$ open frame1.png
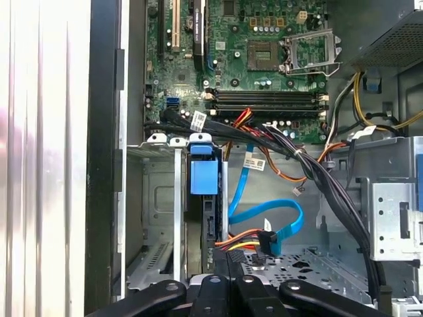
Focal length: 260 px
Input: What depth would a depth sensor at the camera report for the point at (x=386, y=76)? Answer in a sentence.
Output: In this image, the depth of the point at (x=386, y=76) is roughly 362mm.
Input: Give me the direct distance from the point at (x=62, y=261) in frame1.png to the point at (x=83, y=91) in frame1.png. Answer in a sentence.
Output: As the crow flies, the point at (x=62, y=261) in frame1.png to the point at (x=83, y=91) in frame1.png is 237mm.
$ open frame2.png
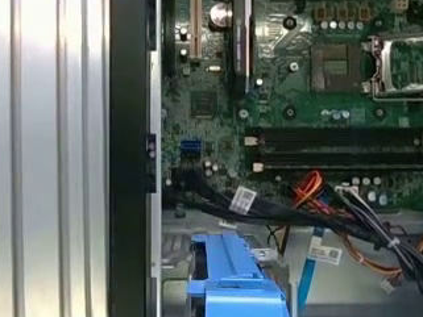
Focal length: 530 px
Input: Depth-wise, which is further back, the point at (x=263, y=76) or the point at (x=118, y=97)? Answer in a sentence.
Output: Comparing how far the point at (x=263, y=76) and the point at (x=118, y=97) are from the camera, the farther is the point at (x=263, y=76).
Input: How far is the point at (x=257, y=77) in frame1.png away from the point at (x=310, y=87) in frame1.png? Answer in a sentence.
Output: The straight-line distance between the point at (x=257, y=77) in frame1.png and the point at (x=310, y=87) in frame1.png is 72mm.
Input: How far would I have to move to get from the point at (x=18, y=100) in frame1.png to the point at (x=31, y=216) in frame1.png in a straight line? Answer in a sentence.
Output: The real-world distance between the point at (x=18, y=100) in frame1.png and the point at (x=31, y=216) in frame1.png is approximately 163mm.
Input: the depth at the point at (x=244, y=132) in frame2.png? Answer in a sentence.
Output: The point at (x=244, y=132) in frame2.png sits 433mm from the camera.
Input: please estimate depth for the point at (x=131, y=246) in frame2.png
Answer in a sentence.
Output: The point at (x=131, y=246) in frame2.png has a depth from the camera of 271mm.
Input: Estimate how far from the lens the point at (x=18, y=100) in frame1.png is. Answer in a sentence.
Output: The camera is separated from the point at (x=18, y=100) in frame1.png by 364mm.
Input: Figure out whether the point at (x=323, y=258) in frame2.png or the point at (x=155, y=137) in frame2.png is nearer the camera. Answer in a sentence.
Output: Looking at the point at (x=155, y=137) in frame2.png and the point at (x=323, y=258) in frame2.png, what sits nearer the lens is the point at (x=155, y=137) in frame2.png.
